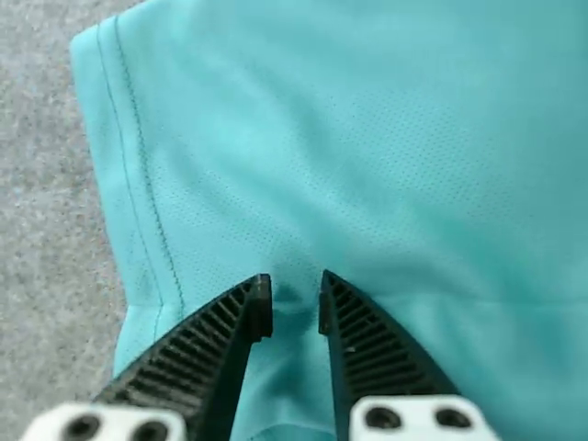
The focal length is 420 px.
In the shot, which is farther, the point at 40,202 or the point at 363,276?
the point at 40,202

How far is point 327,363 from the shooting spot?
12.3 cm

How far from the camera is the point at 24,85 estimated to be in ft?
0.54

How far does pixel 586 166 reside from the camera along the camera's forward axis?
0.11 m

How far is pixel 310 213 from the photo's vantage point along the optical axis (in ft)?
0.42

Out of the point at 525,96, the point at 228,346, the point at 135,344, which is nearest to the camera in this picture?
the point at 228,346

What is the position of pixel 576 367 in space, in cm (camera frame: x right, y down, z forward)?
(7.5, 3.9, 10.6)

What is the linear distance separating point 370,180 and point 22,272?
0.432 feet

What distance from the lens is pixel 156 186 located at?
0.14 meters

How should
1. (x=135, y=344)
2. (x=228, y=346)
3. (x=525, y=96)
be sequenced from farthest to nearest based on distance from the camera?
(x=135, y=344) → (x=525, y=96) → (x=228, y=346)

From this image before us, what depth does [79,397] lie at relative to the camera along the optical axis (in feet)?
0.48

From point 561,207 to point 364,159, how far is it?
0.174 ft

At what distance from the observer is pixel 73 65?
0.16m

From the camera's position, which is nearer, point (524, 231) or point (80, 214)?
point (524, 231)

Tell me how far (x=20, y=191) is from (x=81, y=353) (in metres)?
0.07

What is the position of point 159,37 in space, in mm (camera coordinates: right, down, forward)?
(-42, -61, 144)

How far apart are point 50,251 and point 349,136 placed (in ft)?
0.38

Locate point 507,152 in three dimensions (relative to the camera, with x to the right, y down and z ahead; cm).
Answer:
(6.1, -1.7, 11.4)

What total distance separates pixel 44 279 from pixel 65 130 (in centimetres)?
5.5

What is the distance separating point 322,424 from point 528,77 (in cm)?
11.2

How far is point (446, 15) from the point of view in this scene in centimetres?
12.0

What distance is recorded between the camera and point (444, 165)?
118 mm
